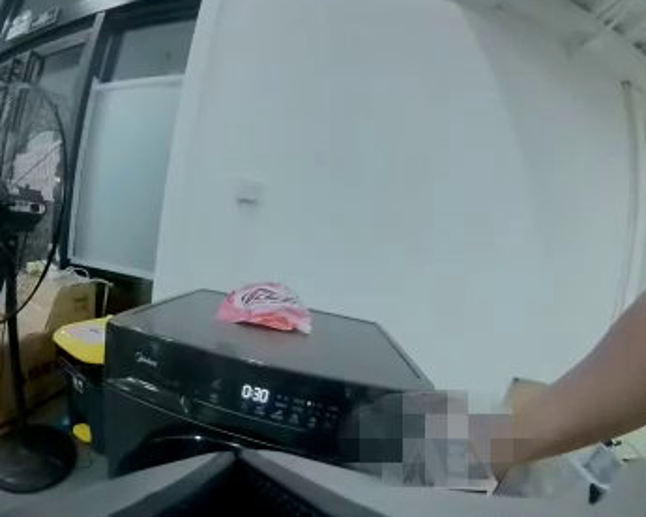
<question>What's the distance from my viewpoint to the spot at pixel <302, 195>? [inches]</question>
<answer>44.8 inches</answer>
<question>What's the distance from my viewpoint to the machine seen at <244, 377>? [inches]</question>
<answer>15.2 inches</answer>
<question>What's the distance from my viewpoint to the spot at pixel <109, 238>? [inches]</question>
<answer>55.9 inches</answer>
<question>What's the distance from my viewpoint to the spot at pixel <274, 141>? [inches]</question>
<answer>44.4 inches</answer>
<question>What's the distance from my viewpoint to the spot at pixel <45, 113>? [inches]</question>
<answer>52.6 inches</answer>
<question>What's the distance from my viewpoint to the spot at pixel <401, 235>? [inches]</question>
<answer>45.5 inches</answer>
